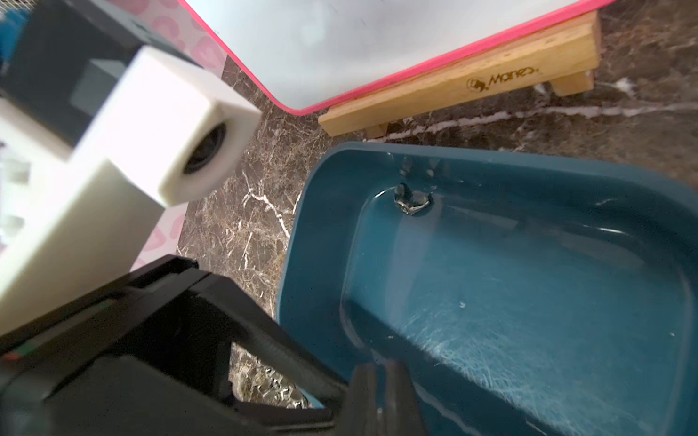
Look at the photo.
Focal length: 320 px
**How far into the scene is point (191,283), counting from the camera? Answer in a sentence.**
The range from the camera to point (191,283) is 13.0 cm.

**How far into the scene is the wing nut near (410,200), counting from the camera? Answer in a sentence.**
The range from the camera to the wing nut near (410,200) is 24.9 cm.

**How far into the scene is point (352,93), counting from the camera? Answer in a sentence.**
The range from the camera to point (352,93) is 24.5 cm.

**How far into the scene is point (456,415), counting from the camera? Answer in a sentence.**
The range from the camera to point (456,415) is 20.7 cm.

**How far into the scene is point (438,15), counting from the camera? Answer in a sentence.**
The range from the camera to point (438,15) is 16.8 cm.

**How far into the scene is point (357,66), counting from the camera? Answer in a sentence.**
The range from the camera to point (357,66) is 22.2 cm.

